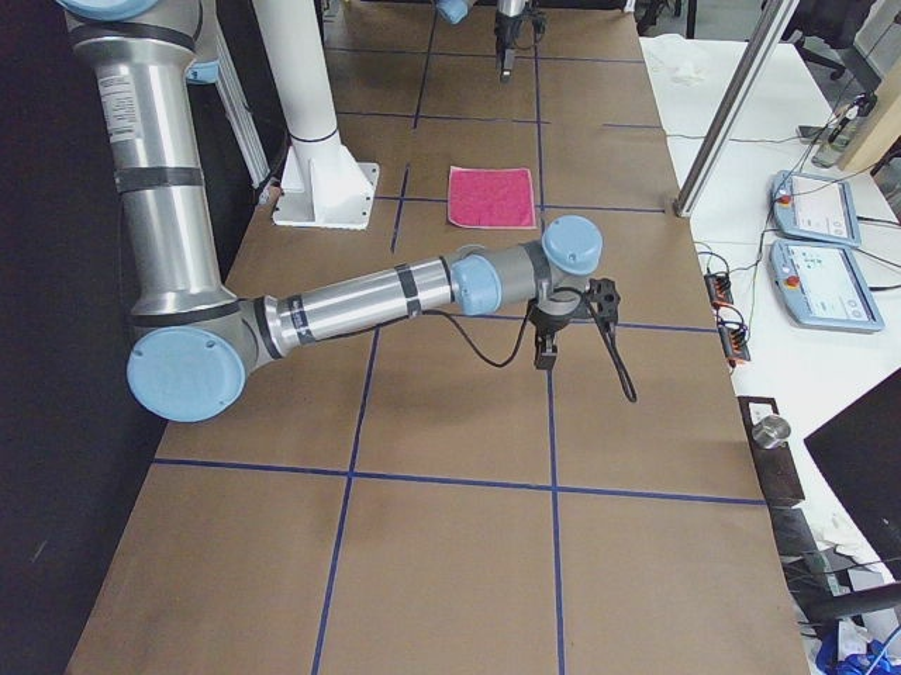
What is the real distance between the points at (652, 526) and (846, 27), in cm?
351.0
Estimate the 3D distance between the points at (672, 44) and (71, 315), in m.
2.35
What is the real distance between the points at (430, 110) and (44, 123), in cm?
116.1
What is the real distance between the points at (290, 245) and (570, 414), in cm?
83.2
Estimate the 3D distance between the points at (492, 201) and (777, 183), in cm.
93.2
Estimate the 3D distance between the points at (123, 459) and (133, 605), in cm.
32.6
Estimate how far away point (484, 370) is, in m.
1.15
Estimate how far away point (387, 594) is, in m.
0.90
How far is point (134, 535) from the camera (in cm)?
95.6
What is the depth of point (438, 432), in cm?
106.7
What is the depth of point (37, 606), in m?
0.88
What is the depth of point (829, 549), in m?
1.03
